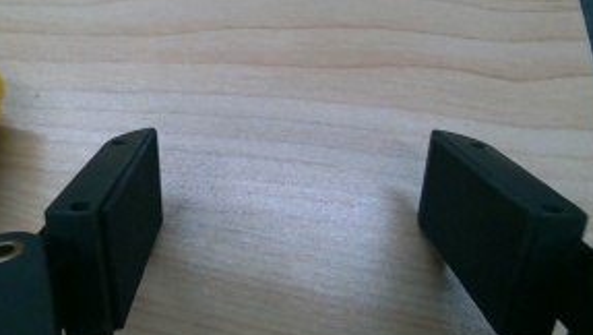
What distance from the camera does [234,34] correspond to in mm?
132

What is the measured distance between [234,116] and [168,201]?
2.9 cm

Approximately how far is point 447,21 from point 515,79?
26 millimetres

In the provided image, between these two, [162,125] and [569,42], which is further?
[569,42]

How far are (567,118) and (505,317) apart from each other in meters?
0.08

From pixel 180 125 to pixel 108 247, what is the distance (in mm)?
58

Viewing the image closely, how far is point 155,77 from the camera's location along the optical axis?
0.403ft

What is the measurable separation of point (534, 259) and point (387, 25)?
8.9 cm

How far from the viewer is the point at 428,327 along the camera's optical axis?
0.331 feet

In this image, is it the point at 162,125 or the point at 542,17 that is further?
the point at 542,17

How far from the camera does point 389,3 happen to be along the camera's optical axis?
14.2 cm

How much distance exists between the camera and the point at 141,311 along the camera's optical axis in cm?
9.7

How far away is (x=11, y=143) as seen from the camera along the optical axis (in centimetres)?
11.0

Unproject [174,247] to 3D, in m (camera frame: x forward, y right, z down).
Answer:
(0.103, -0.028, 0.018)

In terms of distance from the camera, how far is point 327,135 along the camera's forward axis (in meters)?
0.12

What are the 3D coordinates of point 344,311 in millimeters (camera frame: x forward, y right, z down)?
(101, 10, 31)

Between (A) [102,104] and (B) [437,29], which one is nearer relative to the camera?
(A) [102,104]

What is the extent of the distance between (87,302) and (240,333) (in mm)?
40

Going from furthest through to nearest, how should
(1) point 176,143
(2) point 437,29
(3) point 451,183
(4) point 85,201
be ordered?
(2) point 437,29, (1) point 176,143, (3) point 451,183, (4) point 85,201

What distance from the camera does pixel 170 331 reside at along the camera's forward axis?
0.10 meters

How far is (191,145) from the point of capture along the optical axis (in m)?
0.12

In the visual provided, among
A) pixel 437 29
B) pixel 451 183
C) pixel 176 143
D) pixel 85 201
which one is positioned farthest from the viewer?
pixel 437 29

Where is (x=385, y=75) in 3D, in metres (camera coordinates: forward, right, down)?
(0.129, 0.025, -0.026)
